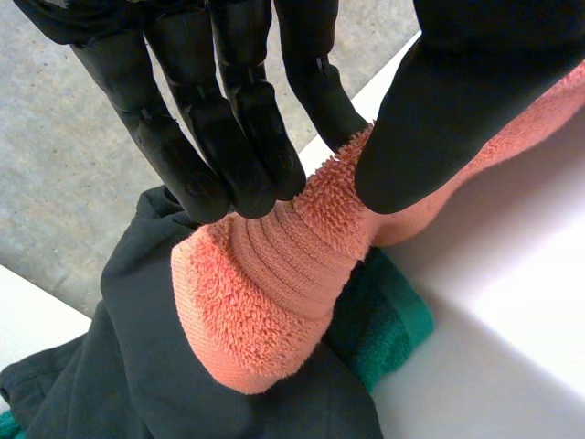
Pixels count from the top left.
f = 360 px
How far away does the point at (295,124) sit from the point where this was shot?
24.1in
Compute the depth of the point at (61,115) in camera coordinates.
19.7in
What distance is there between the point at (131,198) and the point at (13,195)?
6.2in
